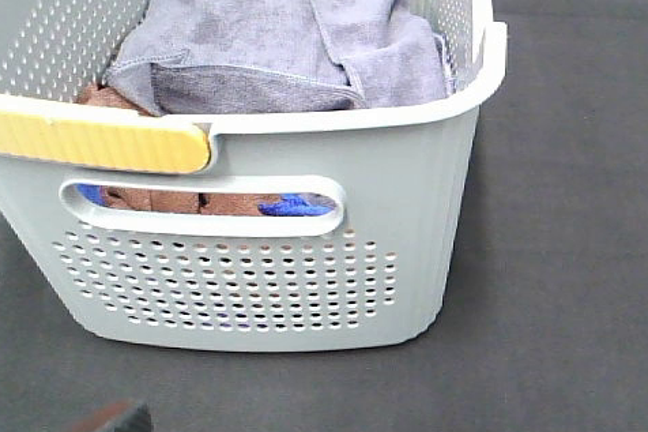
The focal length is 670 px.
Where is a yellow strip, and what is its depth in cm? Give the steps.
Pixel: (94, 136)
Edge pixels: (92, 168), (99, 108)
Span in pixels = sqrt((99 - 92)^2 + (168 - 108)^2) = 60 px
True span ≈ 2.5 cm
Distance = focal length * true span / span in pixels = 670 * 2.5 / 60 = 27.9 cm
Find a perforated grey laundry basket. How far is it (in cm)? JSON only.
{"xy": [257, 282], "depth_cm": 34.6}
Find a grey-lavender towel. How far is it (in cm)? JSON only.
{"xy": [278, 44], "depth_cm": 51.2}
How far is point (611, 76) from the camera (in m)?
0.612
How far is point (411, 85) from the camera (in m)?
0.476
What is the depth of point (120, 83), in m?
0.448
